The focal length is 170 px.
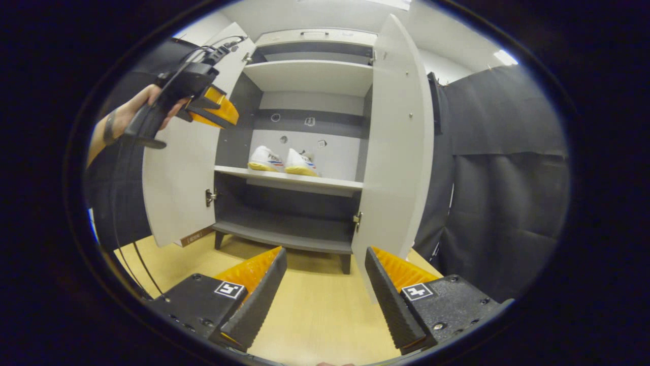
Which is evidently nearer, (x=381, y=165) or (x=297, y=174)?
(x=381, y=165)

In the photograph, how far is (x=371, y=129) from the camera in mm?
400

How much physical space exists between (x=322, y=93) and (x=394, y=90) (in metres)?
0.51

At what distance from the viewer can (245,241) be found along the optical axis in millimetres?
568

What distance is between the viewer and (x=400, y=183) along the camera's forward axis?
21.8 cm

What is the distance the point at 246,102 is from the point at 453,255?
5.085 ft

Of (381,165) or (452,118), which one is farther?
(452,118)

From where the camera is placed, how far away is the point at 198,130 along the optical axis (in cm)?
31.8

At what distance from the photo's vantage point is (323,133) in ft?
2.19

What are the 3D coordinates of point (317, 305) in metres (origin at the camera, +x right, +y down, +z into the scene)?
(-0.021, 0.335, 0.304)

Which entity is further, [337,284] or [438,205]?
[438,205]

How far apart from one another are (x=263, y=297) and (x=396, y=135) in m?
0.29

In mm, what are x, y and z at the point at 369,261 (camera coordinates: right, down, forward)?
(39, 75, 127)

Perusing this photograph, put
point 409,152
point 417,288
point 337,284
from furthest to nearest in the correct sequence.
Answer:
point 337,284 > point 409,152 > point 417,288

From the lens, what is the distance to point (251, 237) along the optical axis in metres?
0.41

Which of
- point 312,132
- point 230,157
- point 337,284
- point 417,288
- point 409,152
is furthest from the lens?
point 312,132

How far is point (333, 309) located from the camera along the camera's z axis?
292 mm

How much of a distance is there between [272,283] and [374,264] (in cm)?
8.1

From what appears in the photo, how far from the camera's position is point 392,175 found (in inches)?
9.85

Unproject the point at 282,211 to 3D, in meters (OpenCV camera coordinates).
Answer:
(-0.191, 0.119, 0.681)

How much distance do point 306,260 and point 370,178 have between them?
15.35 inches

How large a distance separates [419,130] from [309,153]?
0.55m

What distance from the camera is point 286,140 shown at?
675 millimetres
